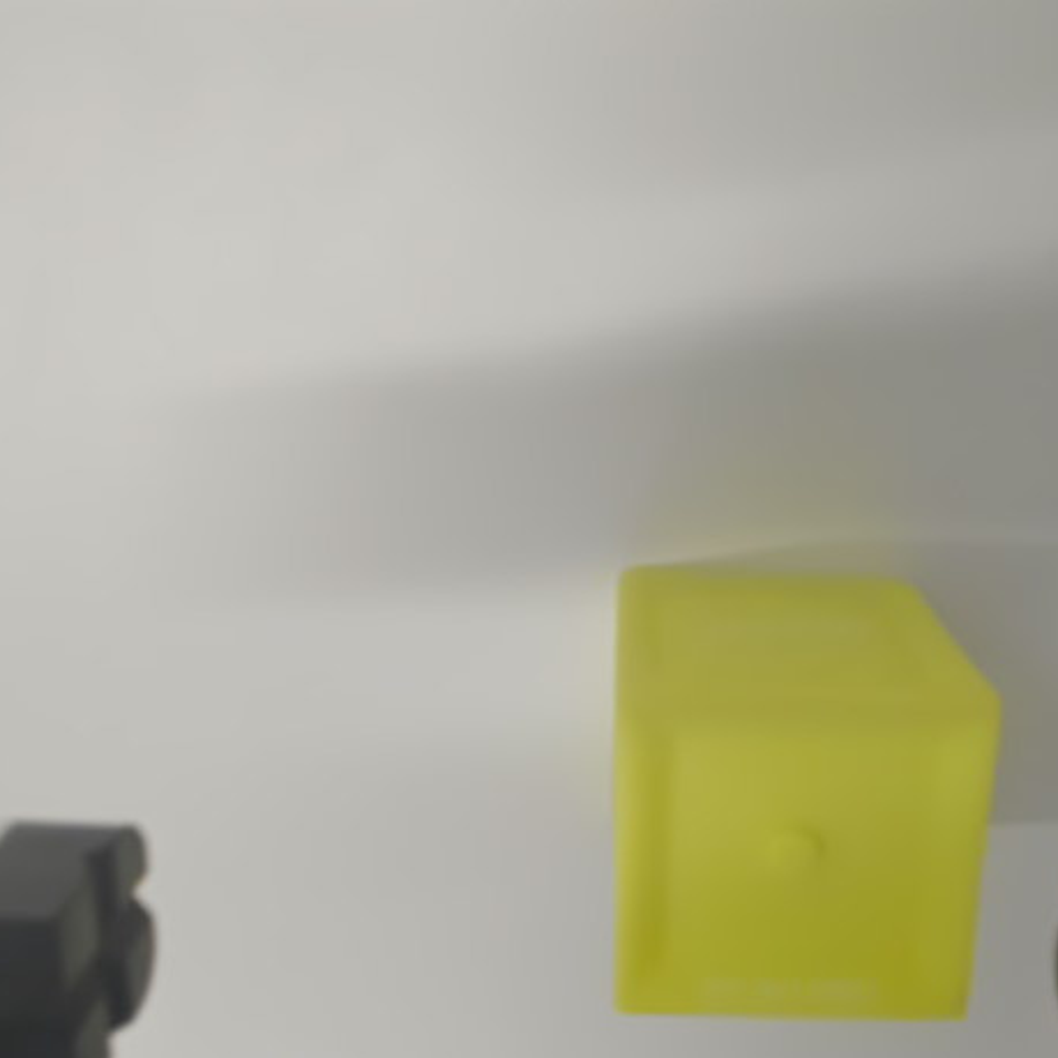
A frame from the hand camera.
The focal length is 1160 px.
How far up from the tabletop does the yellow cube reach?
The yellow cube stands 2.1 inches high.
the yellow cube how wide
The yellow cube is roughly 2.0 inches across.
